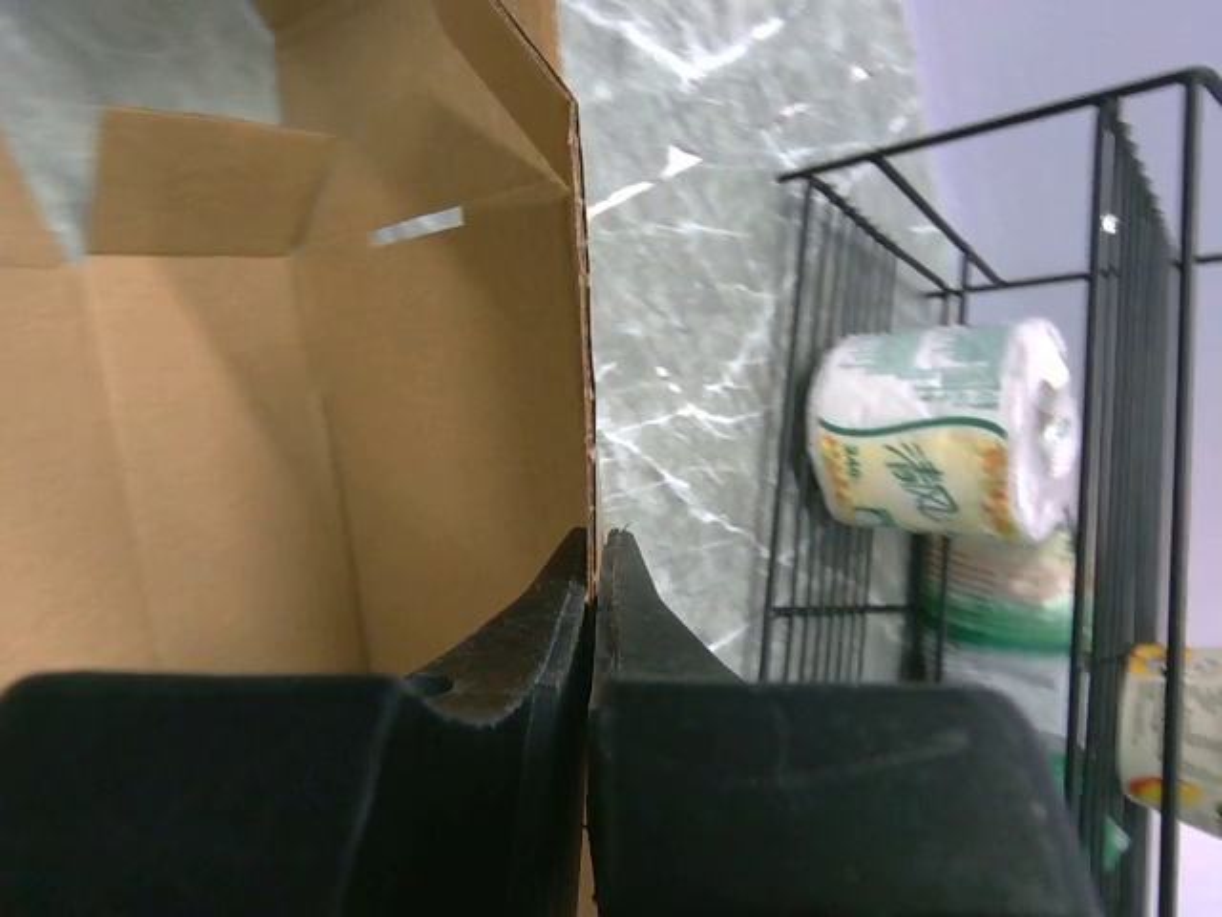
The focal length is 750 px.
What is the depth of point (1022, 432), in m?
0.309
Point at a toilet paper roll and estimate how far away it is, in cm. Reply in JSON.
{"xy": [940, 428], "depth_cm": 32.1}
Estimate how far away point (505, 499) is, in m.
0.173
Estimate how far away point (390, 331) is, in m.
0.187
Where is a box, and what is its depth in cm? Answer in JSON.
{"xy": [298, 405], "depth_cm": 20.2}
